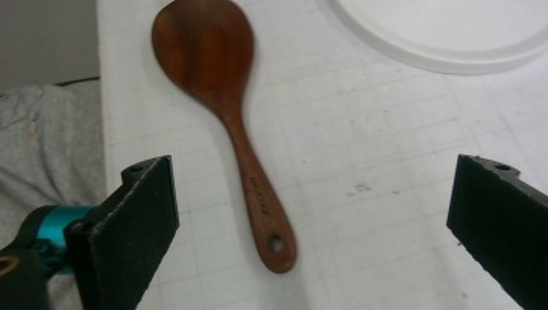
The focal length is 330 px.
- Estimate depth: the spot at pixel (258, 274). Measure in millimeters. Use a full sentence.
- The distance between the lens and the spot at pixel (258, 274) is 193 mm.
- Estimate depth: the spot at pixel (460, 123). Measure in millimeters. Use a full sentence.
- The distance between the lens and the spot at pixel (460, 123) is 224 mm.
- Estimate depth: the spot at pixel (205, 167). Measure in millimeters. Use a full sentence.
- The distance between the lens and the spot at pixel (205, 167) is 218 mm.
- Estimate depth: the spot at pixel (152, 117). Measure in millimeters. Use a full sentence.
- The distance between the lens and the spot at pixel (152, 117) is 233 mm.
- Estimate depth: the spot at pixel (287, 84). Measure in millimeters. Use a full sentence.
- The distance between the lens and the spot at pixel (287, 84) is 240 mm.
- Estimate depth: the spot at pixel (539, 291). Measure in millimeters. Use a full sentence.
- The distance between the lens and the spot at pixel (539, 291) is 69 mm.
